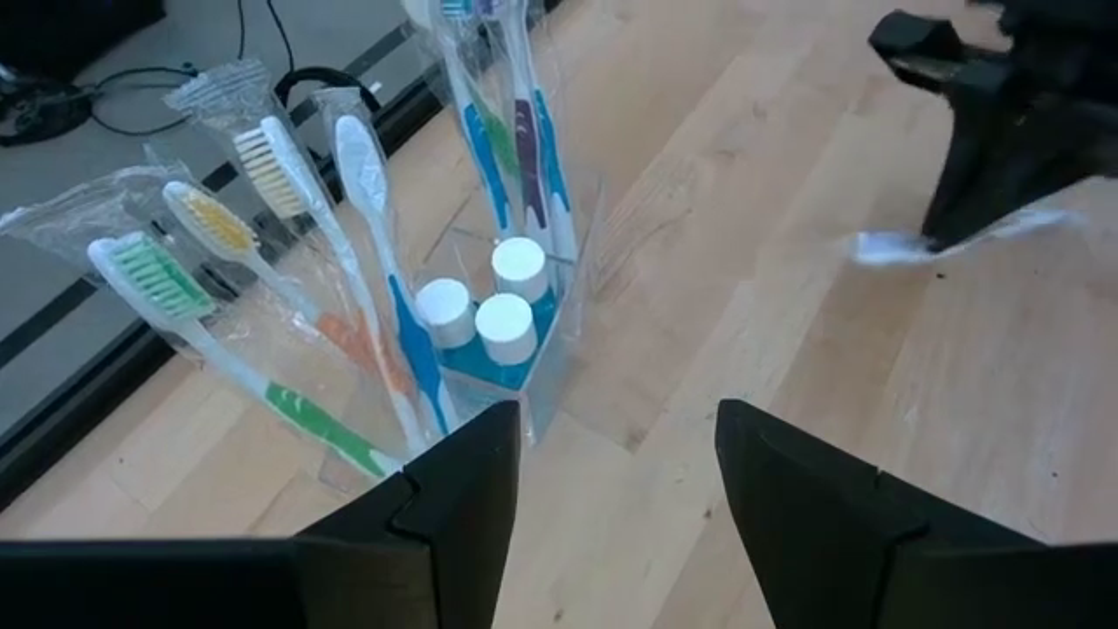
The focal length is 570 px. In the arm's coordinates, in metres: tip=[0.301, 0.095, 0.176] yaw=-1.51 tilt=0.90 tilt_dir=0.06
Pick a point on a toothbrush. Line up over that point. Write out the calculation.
Toothbrush: pixel (149, 280)
Going straight down, the gripper lands at: (588, 566)
Error right in the image ≈ -0.118 m
Error up in the image ≈ 0.044 m
Image right, in the arm's axes = (cos(yaw), sin(yaw)) = (cos(-1.51), sin(-1.51)) = (0.061, -0.998)
Image up, in the arm's axes = (-sin(yaw), cos(yaw)) = (0.998, 0.061)
Move = error right * image right + error up * image up = -0.118 * (0.061, -0.998) + 0.044 * (0.998, 0.061) = (0.037, 0.120) m
New position = tip + move = (0.301, 0.095) + (0.037, 0.120) = (0.338, 0.215) m
Distance to move = sqrt(0.037^2 + 0.120^2) = 0.126 m
Already lined up (within 0.02 m)? 0.126 >= 0.02, so no
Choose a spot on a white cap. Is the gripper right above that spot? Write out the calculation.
White cap: pixel (507, 329)
Going straight down, the gripper lands at: (588, 566)
Error right in the image ≈ -0.032 m
Error up in the image ≈ 0.070 m
Image right, in the arm's axes = (cos(yaw), sin(yaw)) = (cos(-1.51), sin(-1.51)) = (0.061, -0.998)
Image up, in the arm's axes = (-sin(yaw), cos(yaw)) = (0.998, 0.061)
Move = error right * image right + error up * image up = -0.032 * (0.061, -0.998) + 0.070 * (0.998, 0.061) = (0.068, 0.036) m
New position = tip + move = (0.301, 0.095) + (0.068, 0.036) = (0.369, 0.131) m
Distance to move = sqrt(0.068^2 + 0.036^2) = 0.077 m
Lined up (within 0.02 m)? 0.077 >= 0.02, so no
